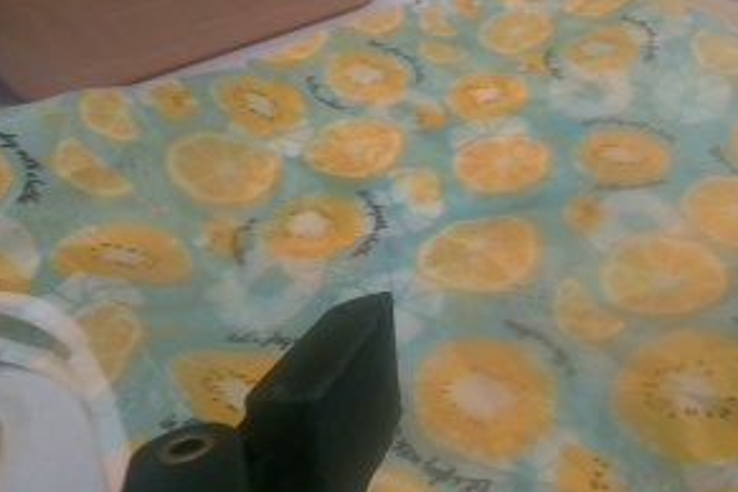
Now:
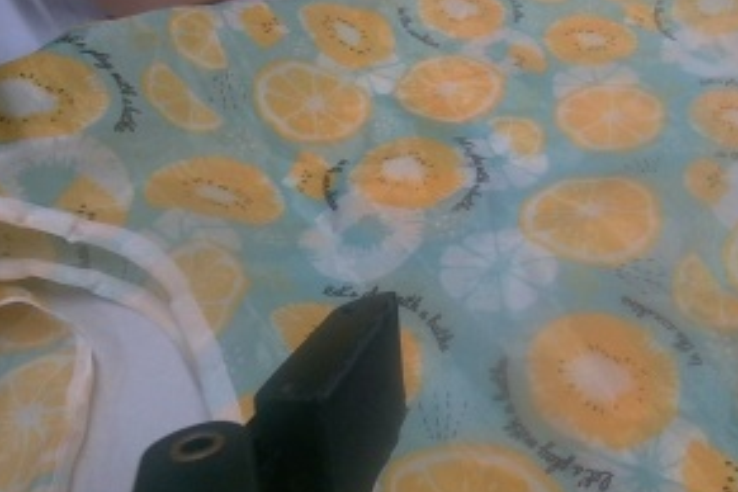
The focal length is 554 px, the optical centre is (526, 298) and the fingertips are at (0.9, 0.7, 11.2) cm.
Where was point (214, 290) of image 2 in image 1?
[111, 343]
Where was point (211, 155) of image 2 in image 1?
[121, 220]
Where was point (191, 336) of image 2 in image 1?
[87, 387]
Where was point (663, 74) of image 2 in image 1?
[550, 120]
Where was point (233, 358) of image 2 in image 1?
[126, 404]
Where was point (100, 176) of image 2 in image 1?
[5, 247]
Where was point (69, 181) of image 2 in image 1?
out of view
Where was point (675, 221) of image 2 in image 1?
[555, 250]
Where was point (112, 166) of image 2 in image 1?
[18, 236]
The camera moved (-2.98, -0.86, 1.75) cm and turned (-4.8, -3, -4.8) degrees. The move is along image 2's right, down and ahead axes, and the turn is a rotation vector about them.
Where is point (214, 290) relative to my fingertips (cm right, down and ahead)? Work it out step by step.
In image 1: (111, 343)
Lens distortion: small
Corrected for the turn = (111, 343) rotated by (4.8, 3, 4.8) degrees = (155, 263)
Parallax in x = 155 - 214 = -59 px
Pixels from centre = 155 - 526 = -371 px
Depth = (focal length * move right - pixels from centre * move ahead) / parallax = (554 * (-2.98) - (-371) * 1.75) / (-59) = (-1650.92 - (-649.25)) / (-59) = -1001.67 / (-59) = 17.0 cm
Right of the camera = (x - centre x) * depth / focal length = (214 - 526) * 17.0 / 554 = -9.6 cm
Down from the camera = (y - centre y) * depth / focal length = (290 - 298) * 17.0 / 554 = -0.2 cm
Offset = (right, down, depth) - fingertips = (-9.6, -0.2, 17.0) - (0.9, 0.7, 11.2) = (-10.5, -0.9, 5.8) cm
Between the fingers? no
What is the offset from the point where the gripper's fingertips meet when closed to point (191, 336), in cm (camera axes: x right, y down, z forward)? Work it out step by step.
In image 1: (87, 387)
Lens distortion: small
Corrected for the turn = (87, 387) rotated by (4.8, 3, 4.8) degrees = (132, 303)
Parallax in x = 132 - 191 = -59 px
Pixels from centre = 132 - 526 = -394 px
Depth = (focal length * move right - pixels from centre * move ahead) / parallax = (554 * (-2.98) - (-394) * 1.75) / (-59) = (-1650.92 - (-689.5)) / (-59) = -961.42 / (-59) = 16.3 cm
Right of the camera = (x - centre x) * depth / focal length = (191 - 526) * 16.3 / 554 = -9.9 cm
Down from the camera = (y - centre y) * depth / focal length = (336 - 298) * 16.3 / 554 = 1.1 cm
Offset = (right, down, depth) - fingertips = (-9.9, 1.1, 16.3) - (0.9, 0.7, 11.2) = (-10.8, 0.4, 5.1) cm
Between the fingers? no
